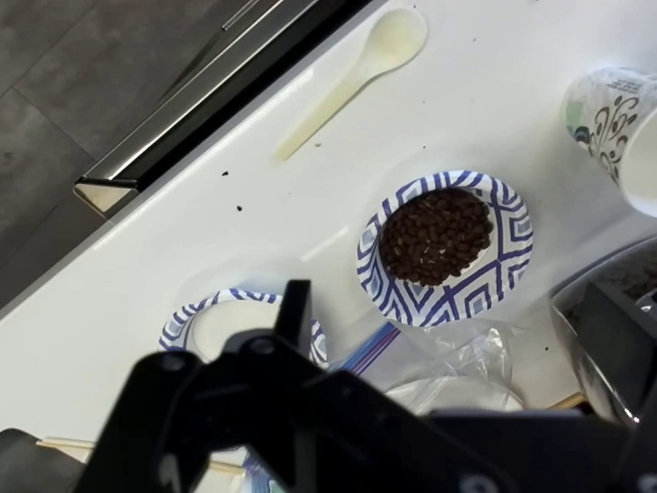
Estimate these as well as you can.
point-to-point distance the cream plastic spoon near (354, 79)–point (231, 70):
0.110 m
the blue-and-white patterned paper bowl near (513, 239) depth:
0.424 m
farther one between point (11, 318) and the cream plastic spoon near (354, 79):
point (11, 318)
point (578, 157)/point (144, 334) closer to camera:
point (578, 157)
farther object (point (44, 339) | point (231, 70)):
point (44, 339)
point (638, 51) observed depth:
0.373 m
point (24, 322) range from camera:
0.469 m
